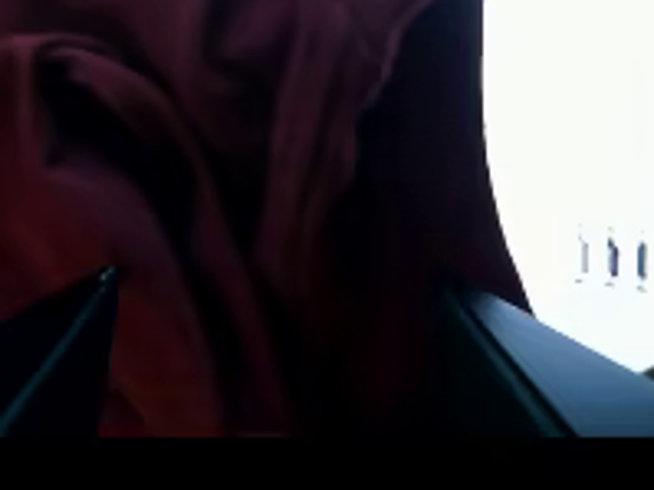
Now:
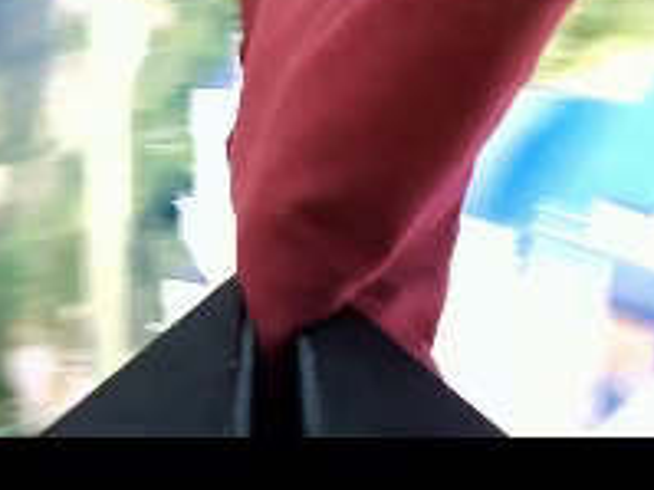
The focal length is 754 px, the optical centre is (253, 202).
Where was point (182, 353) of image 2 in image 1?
on the gripper
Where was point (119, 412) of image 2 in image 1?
on the gripper
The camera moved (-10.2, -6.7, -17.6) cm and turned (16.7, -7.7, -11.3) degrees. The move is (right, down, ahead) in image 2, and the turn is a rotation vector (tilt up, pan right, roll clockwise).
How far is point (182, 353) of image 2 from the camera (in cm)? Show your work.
Same point in image 1: it moves with the camera, so can't triangulate
Depth ≈ 11.8 cm
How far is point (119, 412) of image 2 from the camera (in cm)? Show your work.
Same point in image 1: it moves with the camera, so can't triangulate
Depth ≈ 10.1 cm
